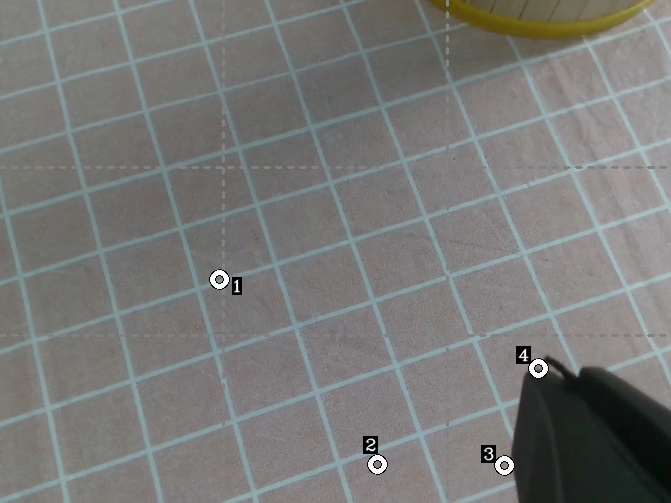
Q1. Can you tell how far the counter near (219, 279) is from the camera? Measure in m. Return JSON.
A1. {"result_m": 0.371}

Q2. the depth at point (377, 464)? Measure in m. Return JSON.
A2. {"result_m": 0.343}

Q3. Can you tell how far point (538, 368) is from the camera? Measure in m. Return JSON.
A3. {"result_m": 0.363}

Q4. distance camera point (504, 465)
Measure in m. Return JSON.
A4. {"result_m": 0.346}

